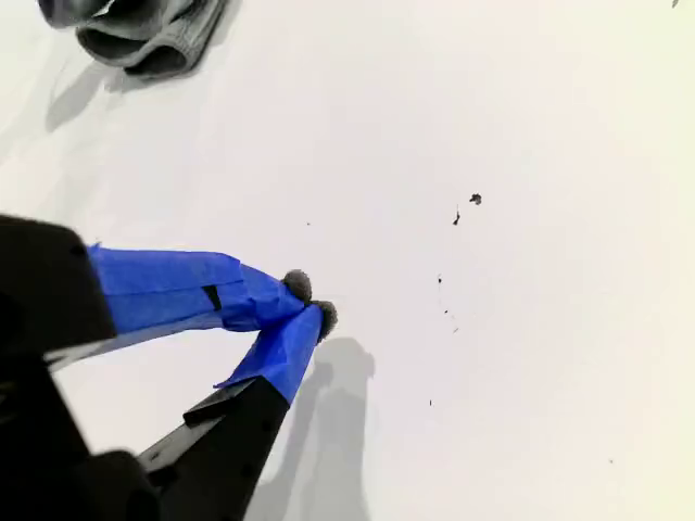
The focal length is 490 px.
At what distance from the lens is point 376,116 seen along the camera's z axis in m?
0.192

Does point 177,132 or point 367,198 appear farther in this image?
point 177,132

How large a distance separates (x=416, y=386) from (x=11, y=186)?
0.361m

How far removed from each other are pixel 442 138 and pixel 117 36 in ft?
0.770

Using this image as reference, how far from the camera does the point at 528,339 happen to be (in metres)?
0.131

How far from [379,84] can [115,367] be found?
166 mm

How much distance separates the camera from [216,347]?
191 mm

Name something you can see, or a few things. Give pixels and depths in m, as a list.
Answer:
- towel (141, 34): 0.289 m

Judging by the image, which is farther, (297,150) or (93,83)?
(93,83)

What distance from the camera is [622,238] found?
0.422 feet

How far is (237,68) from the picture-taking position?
260 mm

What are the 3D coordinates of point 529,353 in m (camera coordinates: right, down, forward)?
(0.047, 0.025, 0.130)

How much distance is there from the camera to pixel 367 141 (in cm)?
19.0

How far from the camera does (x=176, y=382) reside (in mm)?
195

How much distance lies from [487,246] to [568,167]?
0.032 m

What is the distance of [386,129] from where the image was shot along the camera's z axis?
186 mm

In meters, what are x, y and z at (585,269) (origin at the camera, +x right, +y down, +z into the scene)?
(0.062, 0.003, 0.130)

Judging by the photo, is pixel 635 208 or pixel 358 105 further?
pixel 358 105
